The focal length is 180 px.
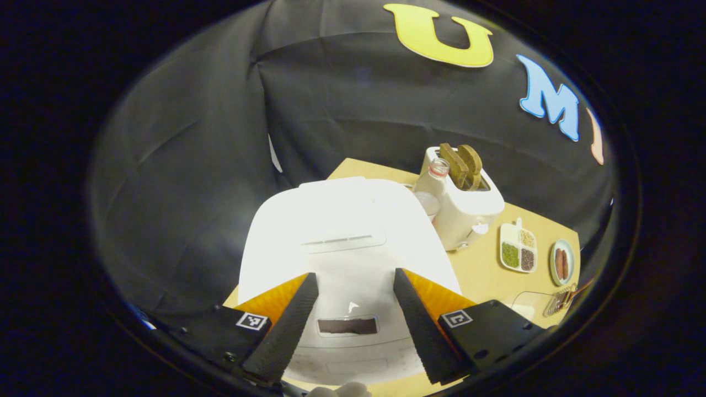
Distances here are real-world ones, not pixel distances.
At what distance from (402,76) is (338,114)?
0.615 ft

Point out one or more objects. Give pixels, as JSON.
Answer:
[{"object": "cooker", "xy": [347, 243]}]

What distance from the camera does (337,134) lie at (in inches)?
17.25

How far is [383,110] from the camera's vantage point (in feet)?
1.12

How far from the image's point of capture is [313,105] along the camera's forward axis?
0.38m

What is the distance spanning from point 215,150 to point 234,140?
0.248 feet

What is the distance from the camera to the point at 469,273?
30.8 cm

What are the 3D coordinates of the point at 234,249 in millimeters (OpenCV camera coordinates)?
(-473, 220, 558)

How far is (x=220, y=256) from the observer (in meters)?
0.50

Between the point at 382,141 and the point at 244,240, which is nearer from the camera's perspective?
the point at 382,141

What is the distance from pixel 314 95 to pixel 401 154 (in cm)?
28.3

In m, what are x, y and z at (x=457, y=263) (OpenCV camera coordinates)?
(0.240, 0.165, 0.331)

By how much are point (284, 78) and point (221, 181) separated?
39.6 centimetres

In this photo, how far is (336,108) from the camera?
370 mm

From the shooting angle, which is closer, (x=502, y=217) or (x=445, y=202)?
(x=445, y=202)

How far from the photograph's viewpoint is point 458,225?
0.28m

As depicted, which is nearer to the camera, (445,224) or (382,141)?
(445,224)

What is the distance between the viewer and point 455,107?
11.24 inches
